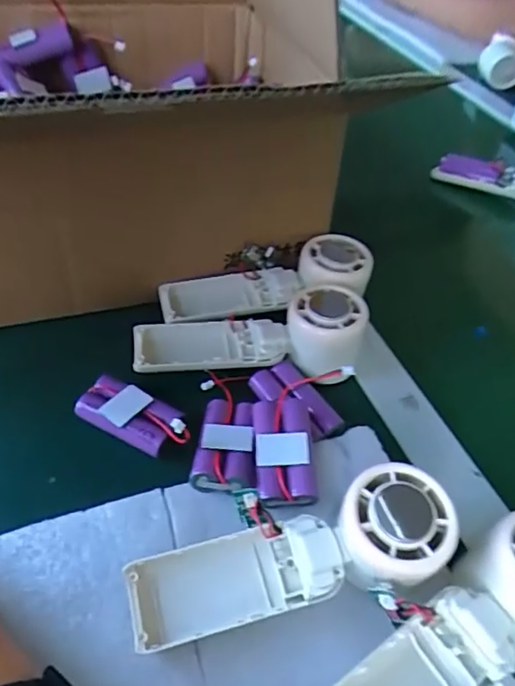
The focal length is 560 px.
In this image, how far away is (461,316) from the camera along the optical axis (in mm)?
884

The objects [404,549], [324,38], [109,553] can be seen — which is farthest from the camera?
[324,38]

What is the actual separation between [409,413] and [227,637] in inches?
8.19

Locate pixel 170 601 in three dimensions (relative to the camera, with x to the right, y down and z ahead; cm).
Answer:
(-4.4, 13.1, 28.4)

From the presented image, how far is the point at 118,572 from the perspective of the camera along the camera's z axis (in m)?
0.30

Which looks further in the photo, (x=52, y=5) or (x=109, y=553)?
(x=52, y=5)

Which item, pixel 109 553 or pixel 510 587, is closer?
pixel 510 587

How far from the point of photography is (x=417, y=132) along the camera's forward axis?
101.5 cm

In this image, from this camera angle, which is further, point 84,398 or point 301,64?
point 301,64

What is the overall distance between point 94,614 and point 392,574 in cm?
15.0

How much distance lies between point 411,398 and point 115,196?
0.31m

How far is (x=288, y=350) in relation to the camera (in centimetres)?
40.7

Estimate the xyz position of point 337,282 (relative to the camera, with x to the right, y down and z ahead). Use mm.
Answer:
(60, -45, 418)

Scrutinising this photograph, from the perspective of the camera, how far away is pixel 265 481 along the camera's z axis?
336 mm

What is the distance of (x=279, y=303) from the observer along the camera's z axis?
435 millimetres

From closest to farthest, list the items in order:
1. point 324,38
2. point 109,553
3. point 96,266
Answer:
point 109,553 < point 324,38 < point 96,266

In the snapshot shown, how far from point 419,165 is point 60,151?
873mm

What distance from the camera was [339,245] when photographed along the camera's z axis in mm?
440

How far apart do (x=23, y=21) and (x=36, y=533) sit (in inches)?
16.86

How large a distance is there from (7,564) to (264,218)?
0.35 m

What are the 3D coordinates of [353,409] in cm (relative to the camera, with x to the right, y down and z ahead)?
(7.3, 5.0, 42.4)

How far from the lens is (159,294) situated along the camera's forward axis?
44.5cm

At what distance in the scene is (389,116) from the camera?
93.4cm
